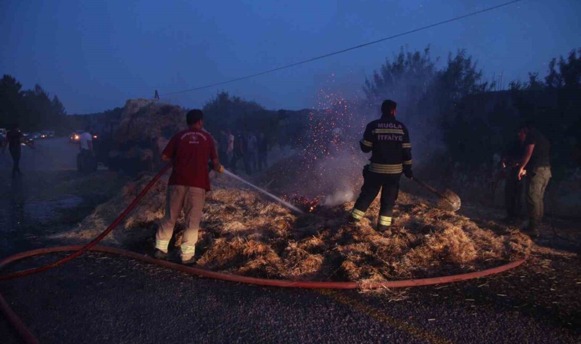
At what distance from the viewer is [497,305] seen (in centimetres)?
380

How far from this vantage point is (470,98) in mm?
11195

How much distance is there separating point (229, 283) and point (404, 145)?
299cm

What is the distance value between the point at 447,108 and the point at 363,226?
7402 mm

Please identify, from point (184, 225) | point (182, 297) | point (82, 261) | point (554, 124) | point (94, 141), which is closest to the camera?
point (182, 297)

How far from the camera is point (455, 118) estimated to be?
1083cm

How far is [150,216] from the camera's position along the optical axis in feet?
21.1

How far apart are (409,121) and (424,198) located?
432cm

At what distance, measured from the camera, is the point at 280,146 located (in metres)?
22.8

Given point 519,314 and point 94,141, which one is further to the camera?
point 94,141

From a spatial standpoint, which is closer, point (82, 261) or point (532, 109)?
point (82, 261)

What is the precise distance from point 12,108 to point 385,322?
48887 mm

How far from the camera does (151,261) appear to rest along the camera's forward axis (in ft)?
15.7

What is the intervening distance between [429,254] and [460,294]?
36.1 inches

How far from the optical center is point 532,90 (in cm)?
969

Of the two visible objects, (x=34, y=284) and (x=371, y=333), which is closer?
(x=371, y=333)

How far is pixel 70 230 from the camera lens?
6.32m

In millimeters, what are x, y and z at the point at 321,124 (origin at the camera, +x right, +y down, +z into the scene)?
(1236, -1859, 15828)

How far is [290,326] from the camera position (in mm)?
3365

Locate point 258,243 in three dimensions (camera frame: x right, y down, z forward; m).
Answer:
(-0.40, 0.89, 4.98)

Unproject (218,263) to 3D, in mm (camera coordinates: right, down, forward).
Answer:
(-851, 1089, 4785)

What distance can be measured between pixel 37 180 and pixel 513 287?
1401 cm

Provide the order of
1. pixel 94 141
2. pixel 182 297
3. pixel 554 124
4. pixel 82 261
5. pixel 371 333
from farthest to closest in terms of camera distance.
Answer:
pixel 94 141 → pixel 554 124 → pixel 82 261 → pixel 182 297 → pixel 371 333
